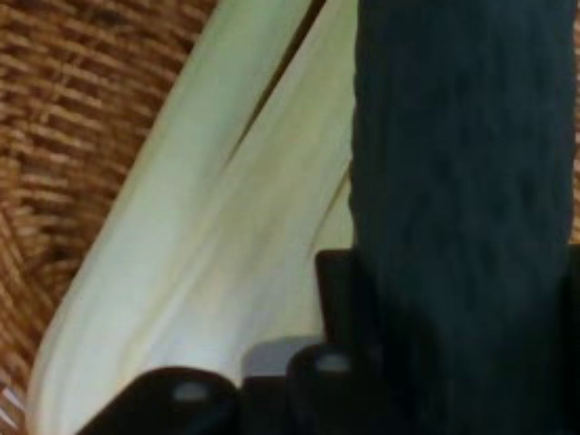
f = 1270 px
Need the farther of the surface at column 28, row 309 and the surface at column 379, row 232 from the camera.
The surface at column 28, row 309, it's more distant.
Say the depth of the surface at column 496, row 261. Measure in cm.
17.2 cm, roughly.
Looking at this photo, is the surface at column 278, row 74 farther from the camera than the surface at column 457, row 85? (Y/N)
Y.
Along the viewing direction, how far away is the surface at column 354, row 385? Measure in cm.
It's 13.9 cm away.
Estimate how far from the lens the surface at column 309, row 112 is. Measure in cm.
27.4 cm, roughly.
